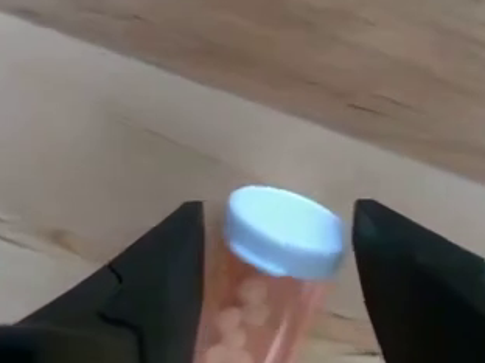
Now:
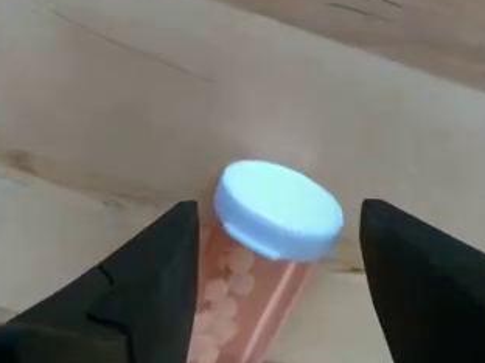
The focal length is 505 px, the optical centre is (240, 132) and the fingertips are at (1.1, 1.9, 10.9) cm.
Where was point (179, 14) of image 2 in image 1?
[209, 109]
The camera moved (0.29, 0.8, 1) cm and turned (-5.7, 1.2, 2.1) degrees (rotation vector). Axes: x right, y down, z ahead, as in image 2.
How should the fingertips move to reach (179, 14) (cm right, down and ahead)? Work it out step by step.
Same point in image 1: (209, 109)
Lens distortion: small
Corrected for the turn = (209, 109) rotated by (5.7, -1.2, -2.1) degrees = (196, 60)
Parallax in y = 60 - 14 = 46 px
Pixels from centre = 60 - 132 = -72 px
Depth = (focal length × move down - pixels from centre × move ahead) / parallax = (505 × 0.8 - (-72) × 1) / 46 = (404 - (-72)) / 46 = 476 / 46 = 10.3 cm
Right of the camera = (x - centre x) × depth / focal length = (179 - 240) × 10.3 / 505 = -1.2 cm
Down from the camera = (y - centre y) × depth / focal length = (14 - 132) × 10.3 / 505 = -2.4 cm
Offset = (right, down, depth) - fingertips = (-1.2, -2.4, 10.3) - (1.1, 1.9, 10.9) = (-2.3, -4.3, -0.6) cm
If I closed now, would that point be between the fingertips? no
